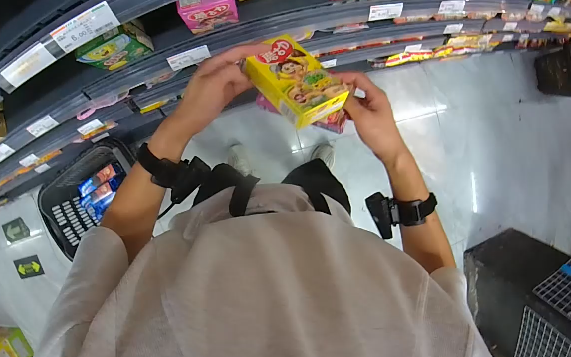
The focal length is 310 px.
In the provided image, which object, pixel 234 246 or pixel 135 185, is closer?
pixel 234 246

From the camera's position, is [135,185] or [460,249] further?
[460,249]

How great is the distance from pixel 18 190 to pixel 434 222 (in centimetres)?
199.6

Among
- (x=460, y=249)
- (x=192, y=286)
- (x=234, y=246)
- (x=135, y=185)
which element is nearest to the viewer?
(x=192, y=286)

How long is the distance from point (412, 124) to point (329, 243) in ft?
5.096

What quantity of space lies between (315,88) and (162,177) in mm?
227

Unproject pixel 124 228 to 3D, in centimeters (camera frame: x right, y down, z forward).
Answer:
(-20.8, 6.3, 35.3)

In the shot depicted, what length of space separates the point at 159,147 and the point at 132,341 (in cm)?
24.8

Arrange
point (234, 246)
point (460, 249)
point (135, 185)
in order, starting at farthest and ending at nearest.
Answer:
point (460, 249)
point (135, 185)
point (234, 246)

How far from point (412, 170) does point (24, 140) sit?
0.823 m

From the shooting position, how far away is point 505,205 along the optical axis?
6.120 ft

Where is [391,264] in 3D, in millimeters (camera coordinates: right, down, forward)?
(116, 91, 306)

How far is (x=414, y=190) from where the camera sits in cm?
40.5

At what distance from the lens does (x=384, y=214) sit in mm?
437

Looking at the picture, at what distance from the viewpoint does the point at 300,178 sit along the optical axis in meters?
0.827

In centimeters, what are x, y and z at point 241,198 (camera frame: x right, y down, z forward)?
(-7.6, 3.5, 51.7)

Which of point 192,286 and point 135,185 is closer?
point 192,286

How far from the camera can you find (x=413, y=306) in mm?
240

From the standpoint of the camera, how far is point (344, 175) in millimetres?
1680

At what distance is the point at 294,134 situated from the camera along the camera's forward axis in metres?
1.515

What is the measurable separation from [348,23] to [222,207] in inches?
21.97

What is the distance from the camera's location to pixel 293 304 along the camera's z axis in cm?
21.4

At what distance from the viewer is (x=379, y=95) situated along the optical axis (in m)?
0.411
